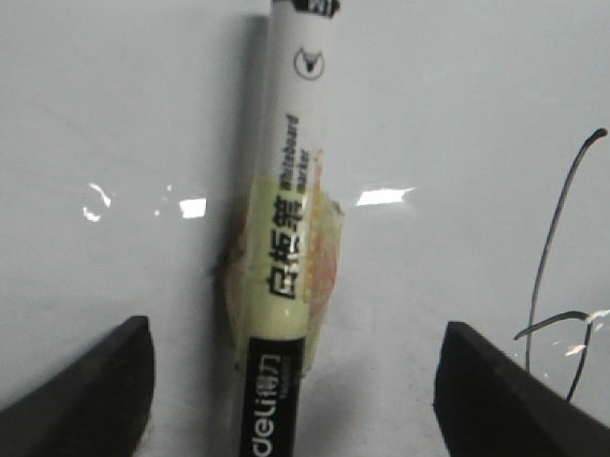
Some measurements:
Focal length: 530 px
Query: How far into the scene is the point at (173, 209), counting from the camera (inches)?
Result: 4.7 inches
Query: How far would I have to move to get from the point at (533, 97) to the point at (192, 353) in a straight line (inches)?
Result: 4.8 inches
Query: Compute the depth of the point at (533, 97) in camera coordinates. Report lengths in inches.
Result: 6.2 inches
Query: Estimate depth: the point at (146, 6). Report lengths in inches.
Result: 4.3 inches
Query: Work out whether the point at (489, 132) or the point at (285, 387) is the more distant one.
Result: The point at (489, 132)
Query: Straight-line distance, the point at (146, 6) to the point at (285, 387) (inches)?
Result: 3.3 inches
